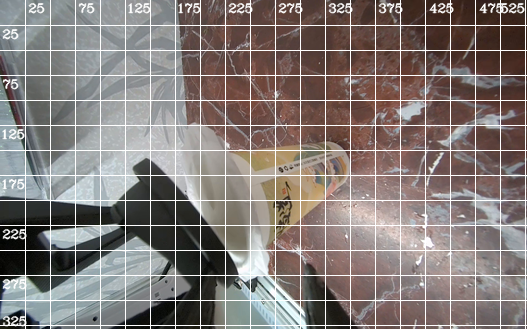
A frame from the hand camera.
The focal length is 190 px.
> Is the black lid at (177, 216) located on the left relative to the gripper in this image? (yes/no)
yes
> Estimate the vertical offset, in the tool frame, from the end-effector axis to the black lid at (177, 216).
About 2.9 cm up.
